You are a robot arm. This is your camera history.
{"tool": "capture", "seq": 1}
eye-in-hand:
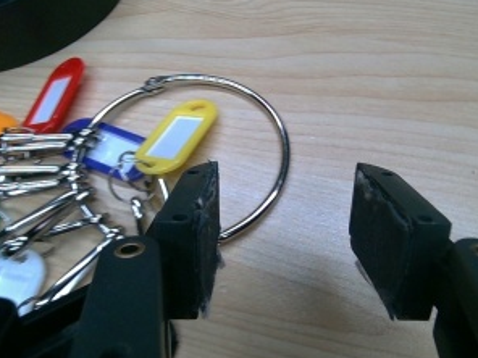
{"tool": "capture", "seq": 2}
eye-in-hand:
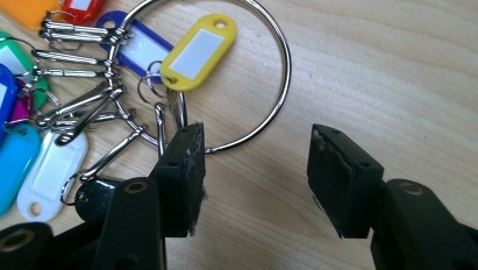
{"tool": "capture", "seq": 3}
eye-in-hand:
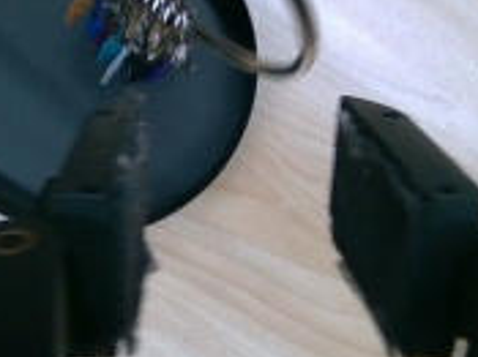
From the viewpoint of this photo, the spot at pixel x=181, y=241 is 11.8 inches away.
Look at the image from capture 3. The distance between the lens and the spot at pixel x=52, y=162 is 11.2 inches.
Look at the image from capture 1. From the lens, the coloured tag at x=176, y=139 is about 5.6 inches away.
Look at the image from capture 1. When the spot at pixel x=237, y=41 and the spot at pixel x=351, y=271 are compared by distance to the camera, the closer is the spot at pixel x=351, y=271.
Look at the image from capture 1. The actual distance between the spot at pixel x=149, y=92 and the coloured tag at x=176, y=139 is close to 1.5 inches.
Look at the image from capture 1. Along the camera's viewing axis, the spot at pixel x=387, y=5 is 7.5 inches out.
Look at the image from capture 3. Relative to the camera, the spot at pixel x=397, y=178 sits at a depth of 3.2 inches.
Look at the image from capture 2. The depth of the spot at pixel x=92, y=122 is 4.8 inches.
